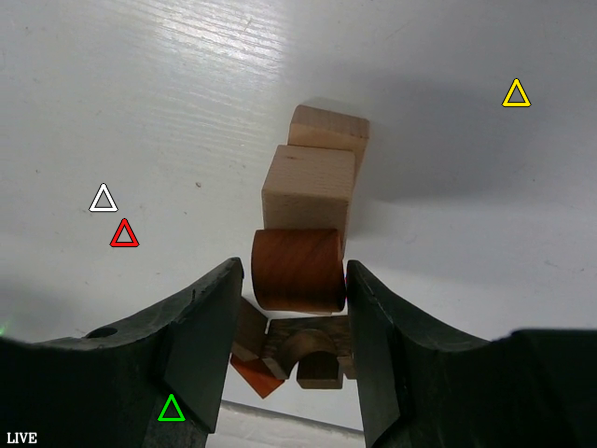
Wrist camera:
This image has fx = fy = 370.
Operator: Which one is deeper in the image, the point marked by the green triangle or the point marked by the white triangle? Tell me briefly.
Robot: The farther one is the point marked by the white triangle.
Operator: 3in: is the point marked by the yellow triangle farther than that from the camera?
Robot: Yes.
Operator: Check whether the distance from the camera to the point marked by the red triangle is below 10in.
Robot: Yes.
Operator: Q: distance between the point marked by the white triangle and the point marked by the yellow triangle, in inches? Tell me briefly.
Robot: About 7.8in, straight-line.
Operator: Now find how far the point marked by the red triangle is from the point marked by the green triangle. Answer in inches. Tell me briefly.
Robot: 6.3in
